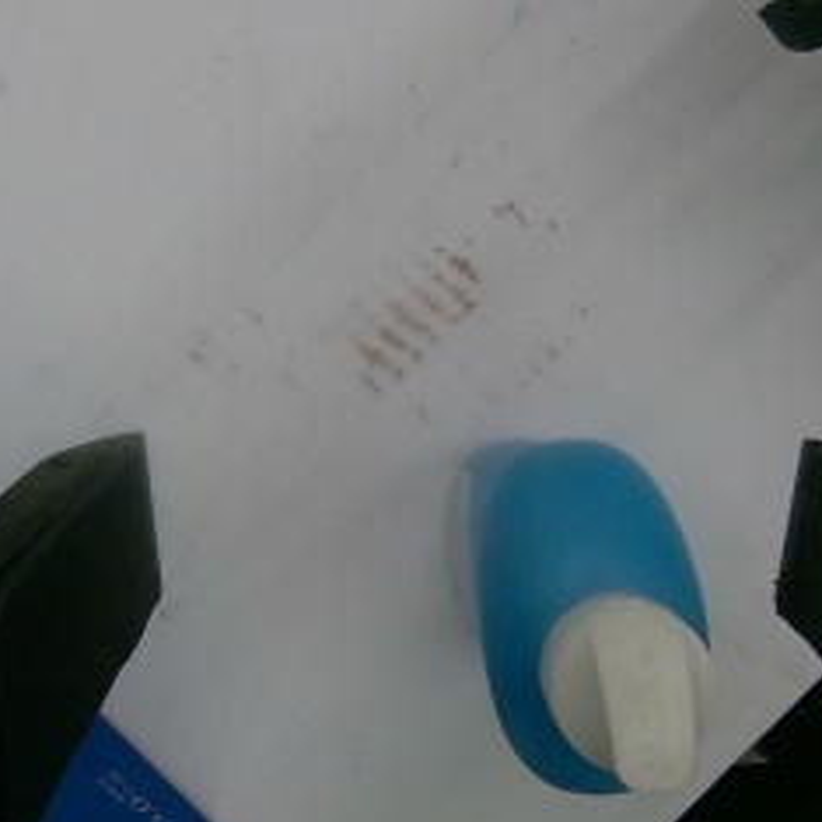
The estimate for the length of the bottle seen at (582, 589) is 0.080 m.
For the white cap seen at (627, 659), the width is 0.031 m.
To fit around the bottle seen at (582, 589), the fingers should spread 0.049 m.
